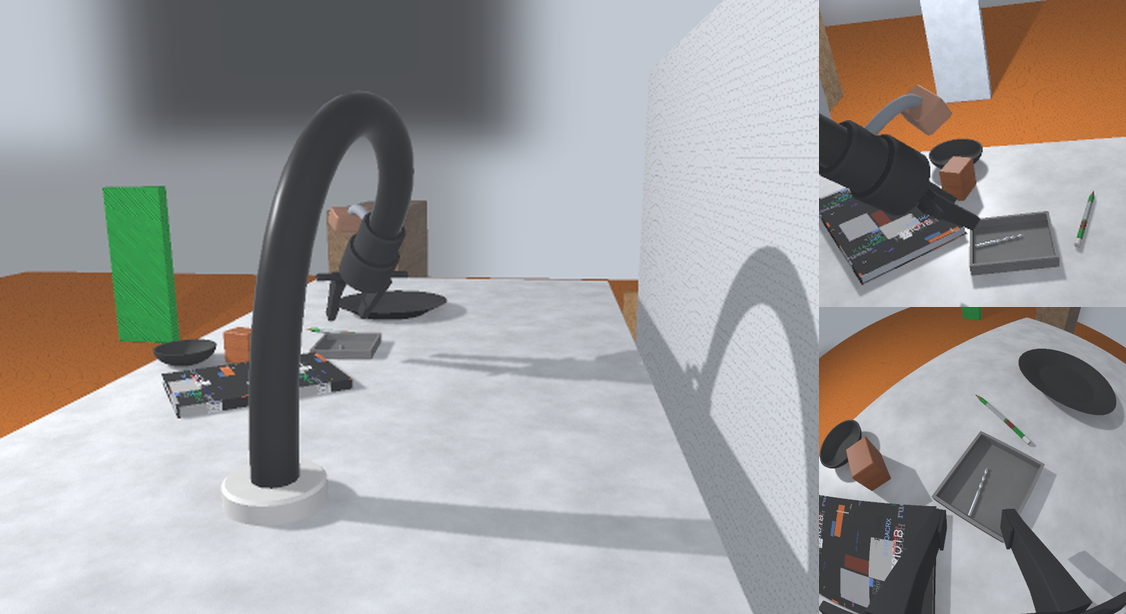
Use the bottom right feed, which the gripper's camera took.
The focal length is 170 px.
You point straight at the bowl at pixel x=839, y=443 after moving 227 mm left and 43 mm up.
In the tool frame, the up-or-down offset from the tool line to the block at pixel x=867, y=464 is 26 mm up.
The axial distance from the jaws to the tray at pixel x=997, y=483 is 79 mm.
I can touch the pencil at pixel x=1004, y=420 with my fingertips by moving 50 mm right, 70 mm up and 138 mm forward.
The arm's lateral step to align the jaws with the book at pixel x=859, y=549 is 133 mm left.
In the end effector frame, the vertical misalignment between the approach axis and the plate at pixel x=1068, y=380 is 163 mm up.
